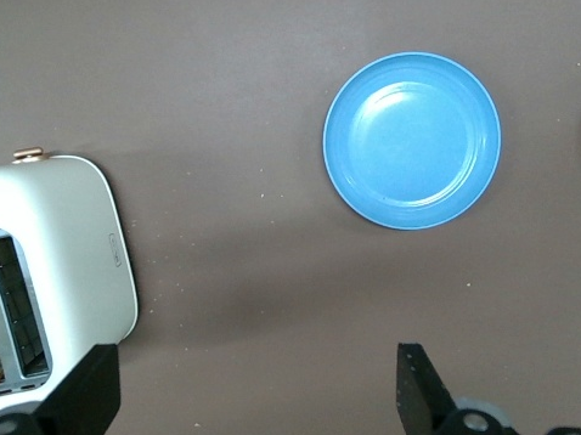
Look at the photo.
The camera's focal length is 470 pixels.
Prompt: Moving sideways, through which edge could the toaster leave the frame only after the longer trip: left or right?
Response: Right

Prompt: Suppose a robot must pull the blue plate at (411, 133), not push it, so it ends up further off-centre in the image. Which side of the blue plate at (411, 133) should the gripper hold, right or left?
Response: Right

